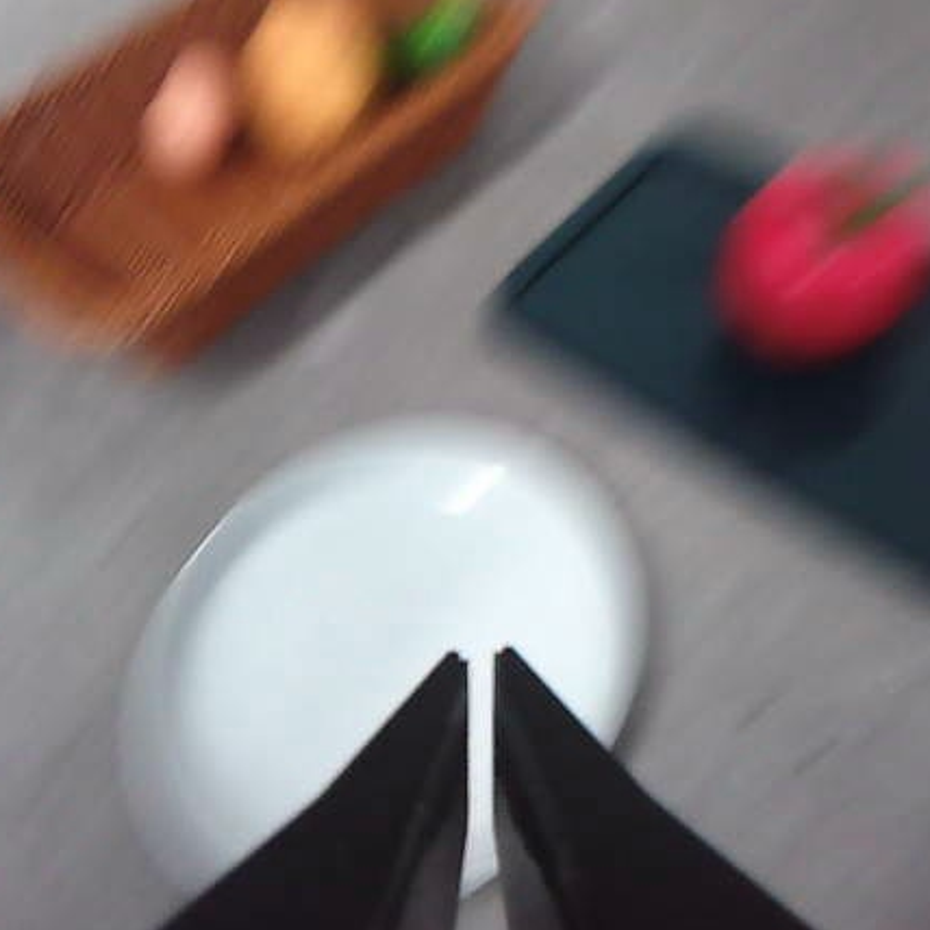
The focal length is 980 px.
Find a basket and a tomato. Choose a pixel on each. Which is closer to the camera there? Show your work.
Basket: at (118, 259), depth ≈ 52.9 cm
Tomato: at (837, 244), depth ≈ 39.4 cm
Comparison: 39.4 < 52.9
Closer: tomato
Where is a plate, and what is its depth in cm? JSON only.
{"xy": [407, 542], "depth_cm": 41.1}
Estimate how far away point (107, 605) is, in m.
0.414
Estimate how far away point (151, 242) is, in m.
0.533
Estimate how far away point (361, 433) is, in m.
0.452
